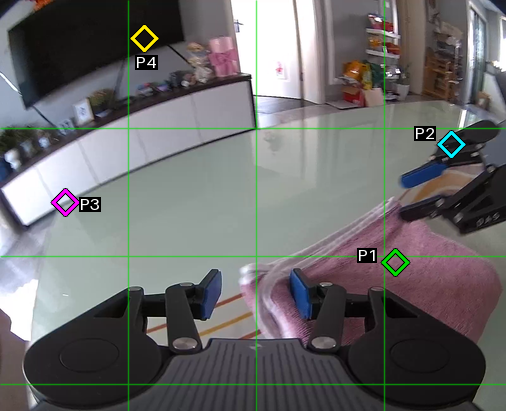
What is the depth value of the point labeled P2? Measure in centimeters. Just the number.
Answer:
18.3
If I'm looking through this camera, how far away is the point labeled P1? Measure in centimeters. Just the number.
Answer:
16.8
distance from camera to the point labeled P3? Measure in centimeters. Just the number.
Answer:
118.4
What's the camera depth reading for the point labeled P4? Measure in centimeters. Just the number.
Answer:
103.0
